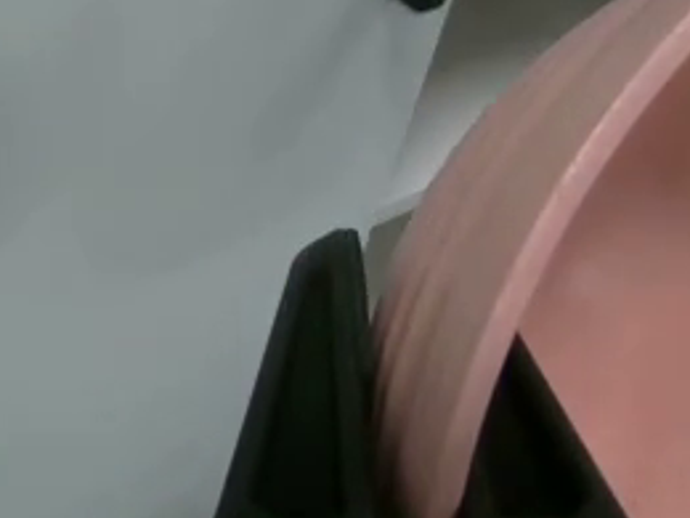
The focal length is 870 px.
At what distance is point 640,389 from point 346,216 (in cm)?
27.5

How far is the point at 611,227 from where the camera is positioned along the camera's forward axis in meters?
0.147

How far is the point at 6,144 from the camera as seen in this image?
264 millimetres

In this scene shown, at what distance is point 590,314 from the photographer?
0.489 feet

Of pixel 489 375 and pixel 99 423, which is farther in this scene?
pixel 99 423

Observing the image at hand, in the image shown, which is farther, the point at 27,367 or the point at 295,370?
the point at 27,367

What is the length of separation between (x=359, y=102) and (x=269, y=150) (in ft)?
0.147

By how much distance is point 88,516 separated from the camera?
46.5 centimetres

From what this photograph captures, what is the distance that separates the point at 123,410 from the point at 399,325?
0.342 meters

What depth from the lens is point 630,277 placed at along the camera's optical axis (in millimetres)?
150

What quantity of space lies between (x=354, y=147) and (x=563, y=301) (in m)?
0.247

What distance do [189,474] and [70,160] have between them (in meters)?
0.276

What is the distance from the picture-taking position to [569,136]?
3.28 inches

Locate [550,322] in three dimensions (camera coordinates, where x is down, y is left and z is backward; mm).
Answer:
(11, -34, -146)

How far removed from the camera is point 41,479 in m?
0.408

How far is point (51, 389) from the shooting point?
362mm

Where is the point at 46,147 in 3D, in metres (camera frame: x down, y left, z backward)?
(-0.035, 0.094, -0.275)

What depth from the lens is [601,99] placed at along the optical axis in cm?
8.3

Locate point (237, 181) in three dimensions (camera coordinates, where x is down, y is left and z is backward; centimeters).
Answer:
(-3.0, 4.3, -34.8)

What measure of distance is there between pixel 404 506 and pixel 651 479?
3.61 inches
